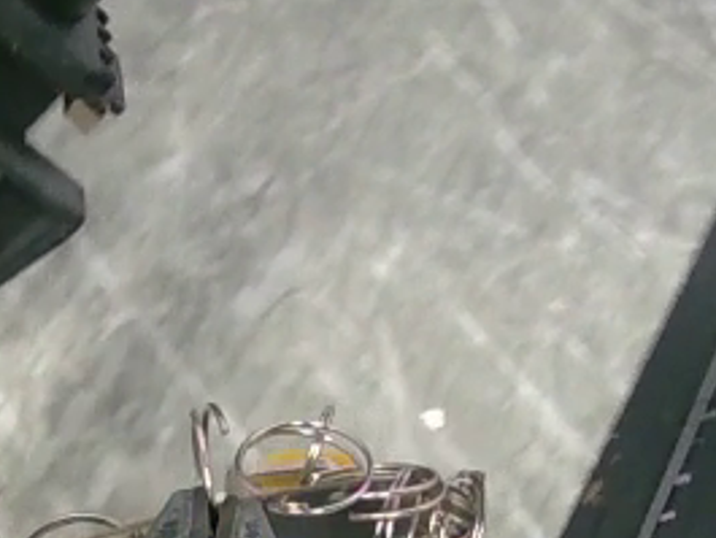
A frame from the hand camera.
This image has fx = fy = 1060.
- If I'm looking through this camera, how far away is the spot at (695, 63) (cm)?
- 63.3 cm.
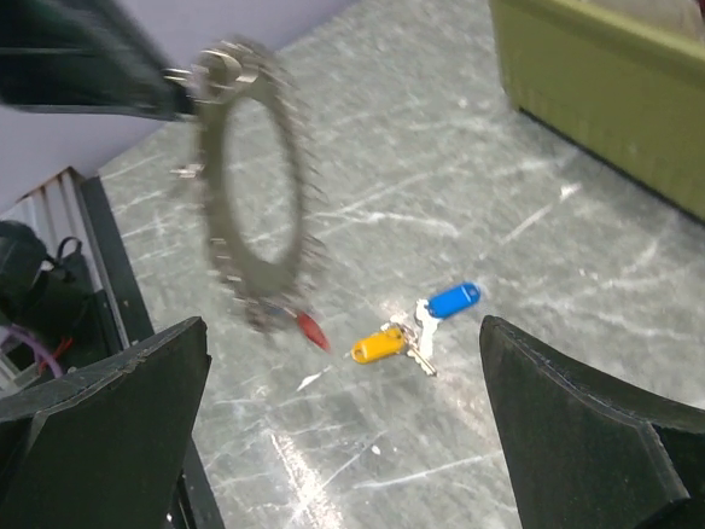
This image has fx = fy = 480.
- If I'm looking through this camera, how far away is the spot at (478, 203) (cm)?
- 47.2 cm.
